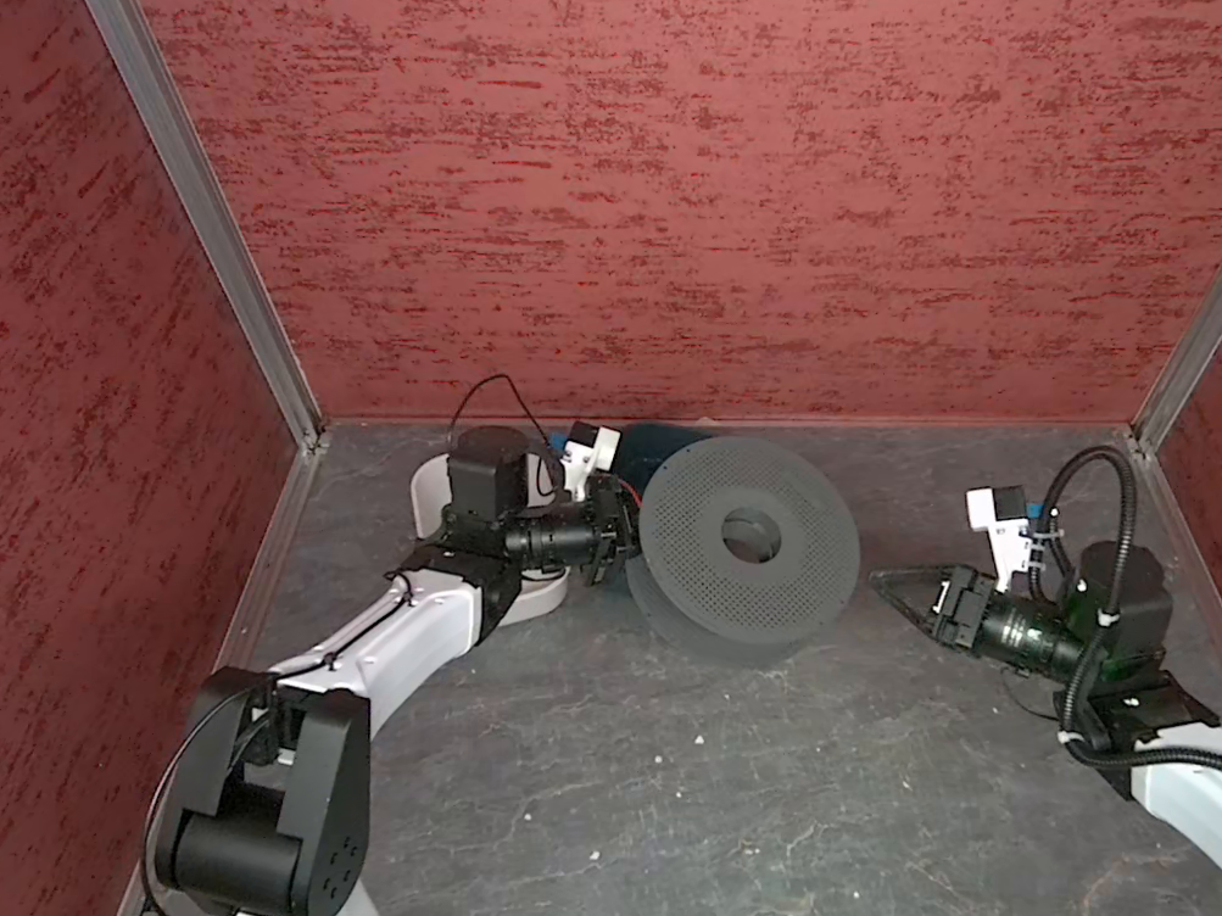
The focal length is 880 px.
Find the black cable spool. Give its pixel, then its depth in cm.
(745, 563), 74.4 cm
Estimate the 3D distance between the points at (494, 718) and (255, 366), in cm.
58.1
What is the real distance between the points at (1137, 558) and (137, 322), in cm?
95.5
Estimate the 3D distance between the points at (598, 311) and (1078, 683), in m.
0.728
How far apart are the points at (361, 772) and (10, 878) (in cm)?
47.9
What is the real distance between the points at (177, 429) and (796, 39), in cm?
76.9
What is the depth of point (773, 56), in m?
0.865
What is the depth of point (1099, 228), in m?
1.022
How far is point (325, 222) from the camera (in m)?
1.030
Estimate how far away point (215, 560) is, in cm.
105.5
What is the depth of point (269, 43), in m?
0.872
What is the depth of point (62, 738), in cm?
79.7
